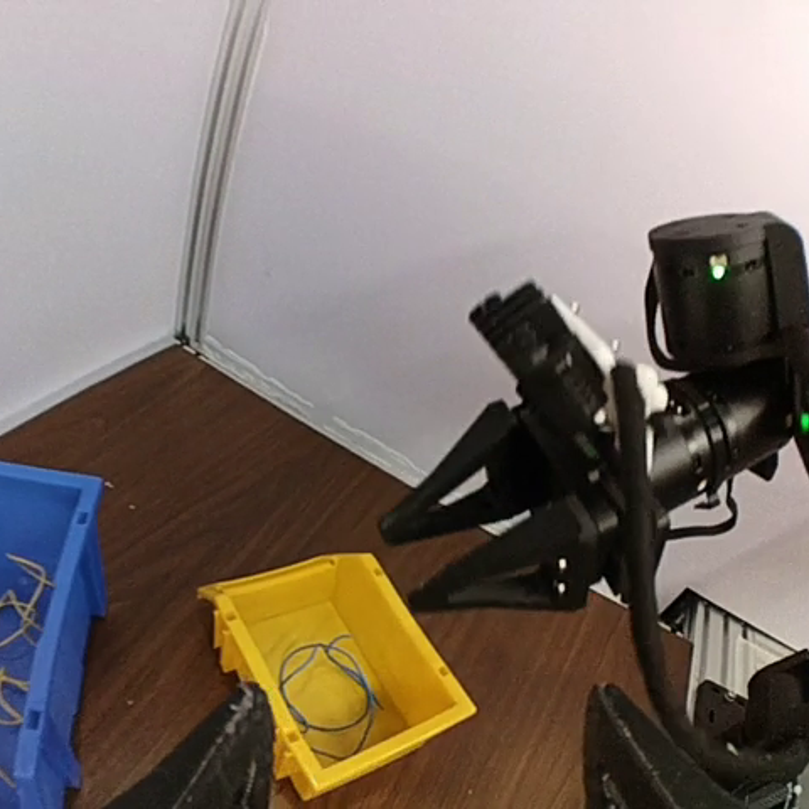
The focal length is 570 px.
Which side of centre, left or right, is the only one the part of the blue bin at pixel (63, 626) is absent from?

right

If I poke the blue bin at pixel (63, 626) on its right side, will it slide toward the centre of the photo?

no

